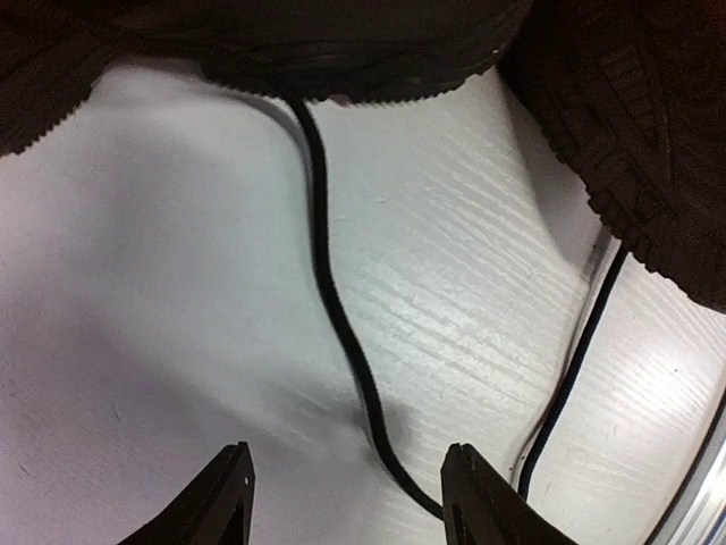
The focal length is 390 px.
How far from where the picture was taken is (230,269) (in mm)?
104

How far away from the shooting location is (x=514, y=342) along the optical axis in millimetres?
117

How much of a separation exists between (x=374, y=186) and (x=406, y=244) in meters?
0.019

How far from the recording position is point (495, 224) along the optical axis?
0.117 meters

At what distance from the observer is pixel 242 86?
104mm

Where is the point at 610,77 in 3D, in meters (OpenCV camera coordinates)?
(0.071, -0.052, 0.081)

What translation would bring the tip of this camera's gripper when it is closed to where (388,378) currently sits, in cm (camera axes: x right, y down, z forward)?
(1.0, -1.8, 1.7)

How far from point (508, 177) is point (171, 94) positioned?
110 millimetres

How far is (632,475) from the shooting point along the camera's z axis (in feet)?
0.423

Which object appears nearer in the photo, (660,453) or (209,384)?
(209,384)

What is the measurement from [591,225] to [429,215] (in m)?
0.066

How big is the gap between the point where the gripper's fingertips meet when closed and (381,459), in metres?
0.020

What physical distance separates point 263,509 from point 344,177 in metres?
0.106

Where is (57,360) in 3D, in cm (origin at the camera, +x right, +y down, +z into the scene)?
(-9.3, 3.0, 9.4)

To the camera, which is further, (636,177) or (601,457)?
(601,457)

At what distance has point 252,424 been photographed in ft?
0.342

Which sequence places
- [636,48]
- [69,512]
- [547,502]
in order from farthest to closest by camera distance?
1. [547,502]
2. [69,512]
3. [636,48]

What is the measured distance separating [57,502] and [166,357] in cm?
7.9

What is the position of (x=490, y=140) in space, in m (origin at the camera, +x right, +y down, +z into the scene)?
(0.045, -0.041, 0.117)

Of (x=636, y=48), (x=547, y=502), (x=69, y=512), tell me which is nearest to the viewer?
(x=636, y=48)

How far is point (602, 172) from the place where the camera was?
0.307ft

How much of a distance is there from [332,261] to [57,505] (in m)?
0.135

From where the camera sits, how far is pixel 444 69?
0.324 feet

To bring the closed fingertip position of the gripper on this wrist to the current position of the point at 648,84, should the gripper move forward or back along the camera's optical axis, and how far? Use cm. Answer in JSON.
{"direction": "back", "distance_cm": 2.2}

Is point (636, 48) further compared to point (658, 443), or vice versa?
point (658, 443)

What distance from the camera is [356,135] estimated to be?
110 mm

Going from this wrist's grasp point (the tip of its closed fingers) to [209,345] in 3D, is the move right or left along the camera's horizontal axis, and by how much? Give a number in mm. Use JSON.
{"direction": "left", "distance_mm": 41}
